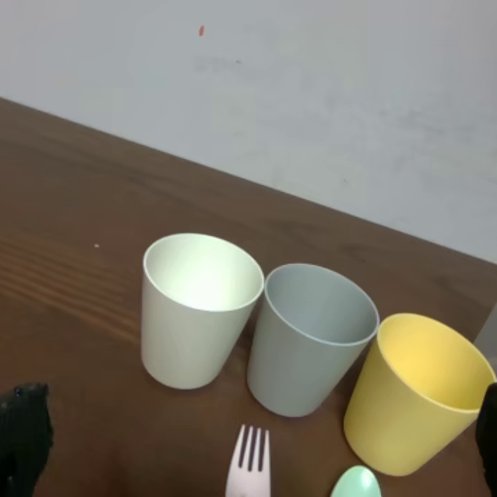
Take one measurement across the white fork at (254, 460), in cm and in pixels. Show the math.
True size ≈ 2.4 cm
Endpoints: (231, 460), (269, 460)
Size in the image = 269 - 231 = 38 px
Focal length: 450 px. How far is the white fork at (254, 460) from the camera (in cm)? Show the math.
Distance = focal length * true size / size in the image = 450 * 2.4 / 38 = 28.4 cm
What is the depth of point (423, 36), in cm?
50.6
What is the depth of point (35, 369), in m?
0.28
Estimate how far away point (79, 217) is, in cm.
43.9
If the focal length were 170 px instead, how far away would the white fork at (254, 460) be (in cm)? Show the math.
Distance = focal length * true size / size in the image = 170 * 2.4 / 38 = 10.7 cm
